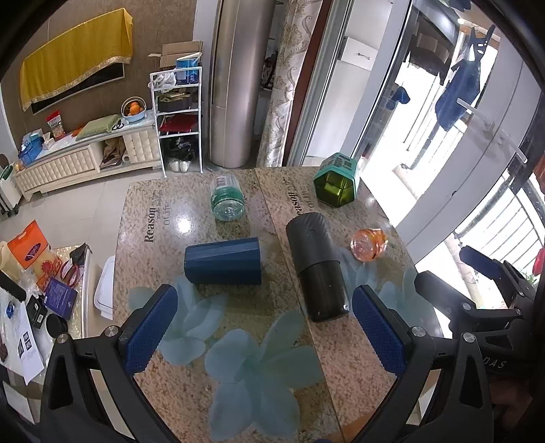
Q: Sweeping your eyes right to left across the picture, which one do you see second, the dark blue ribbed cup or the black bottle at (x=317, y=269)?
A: the dark blue ribbed cup
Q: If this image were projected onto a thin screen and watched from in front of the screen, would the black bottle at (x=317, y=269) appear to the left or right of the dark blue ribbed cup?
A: right
